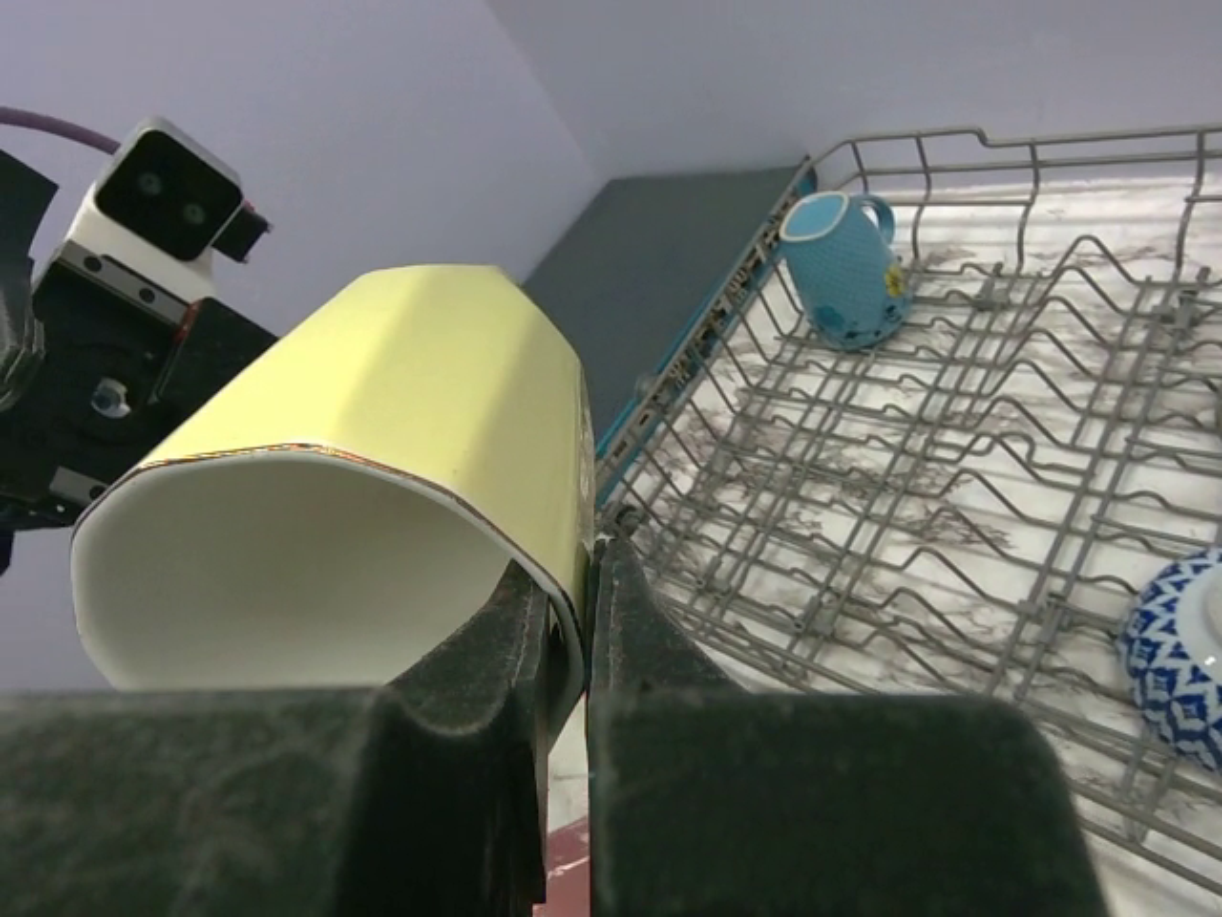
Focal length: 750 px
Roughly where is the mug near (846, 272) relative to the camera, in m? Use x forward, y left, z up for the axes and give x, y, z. 0.546, -0.168, 0.140
